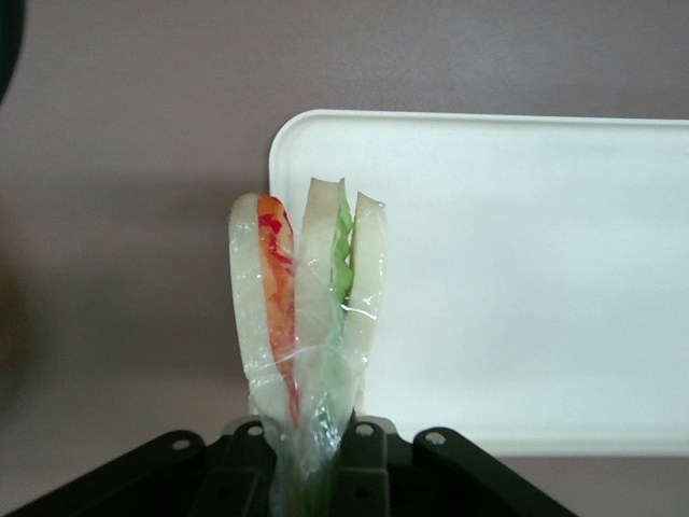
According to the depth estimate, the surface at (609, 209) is 30 centimetres from the camera.
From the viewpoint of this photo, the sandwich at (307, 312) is 14 centimetres away.
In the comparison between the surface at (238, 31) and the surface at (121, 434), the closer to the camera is the surface at (238, 31).
